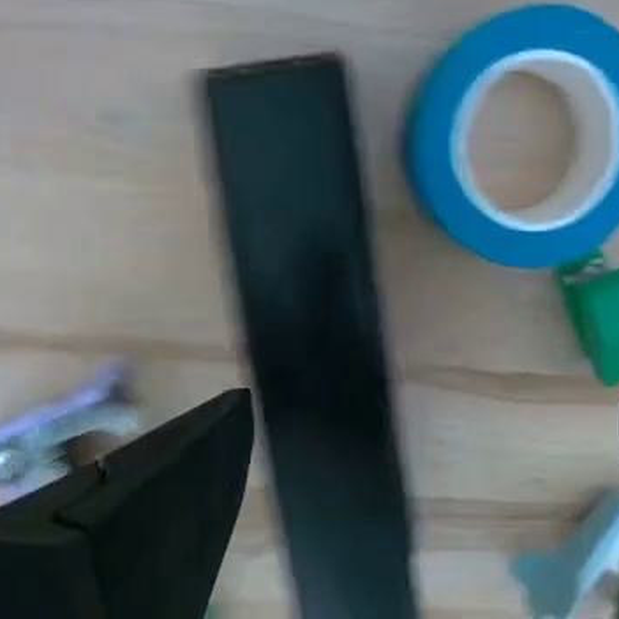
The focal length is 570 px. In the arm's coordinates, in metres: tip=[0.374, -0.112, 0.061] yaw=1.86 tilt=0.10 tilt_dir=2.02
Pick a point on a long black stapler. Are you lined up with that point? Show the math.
Long black stapler: pixel (305, 320)
Where the gripper would land: (394, 298)
Gap right in the picture ≈ -0.024 m
Gap up in the picture ≈ 0.009 m (measured in the arm's xy plane; from this camera angle, the point appears below the landing spot)
Picture right, in the arm's axes = (cos(yaw), sin(yaw)) = (cos(1.86), sin(1.86)) = (-0.285, 0.958)
Picture up, in the arm's axes = (-sin(yaw), cos(yaw)) = (-0.958, -0.285)
Move = gap right × picture right + gap up × picture up = -0.024 × (-0.285, 0.958) + 0.009 × (-0.958, -0.285) = (-0.002, -0.026) m
New position = tip + move = (0.374, -0.112) + (-0.002, -0.026) = (0.372, -0.138) m
Distance to move = √((-0.002)² + (-0.026)²) = 0.026 m
Lined up (within 0.02 m)? 0.026 ≥ 0.02, so no
